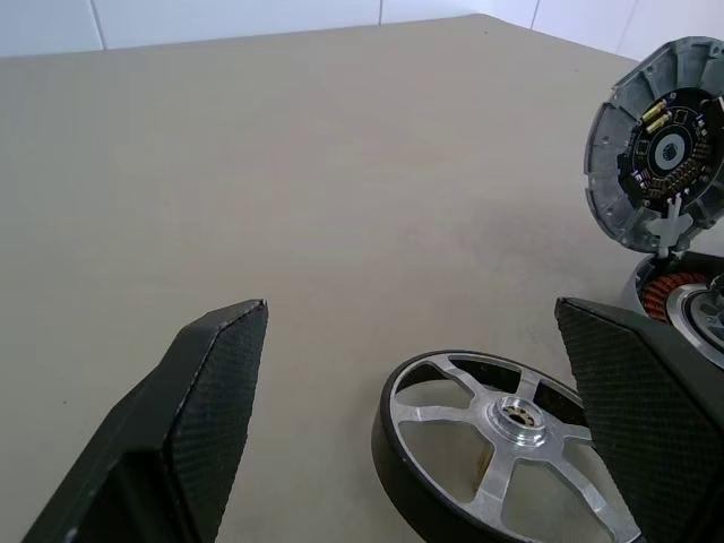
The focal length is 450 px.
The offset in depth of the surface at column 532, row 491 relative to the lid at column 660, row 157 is -4.0 cm.
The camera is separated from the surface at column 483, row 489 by 10.7 cm.
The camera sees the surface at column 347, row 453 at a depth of 14.1 cm.
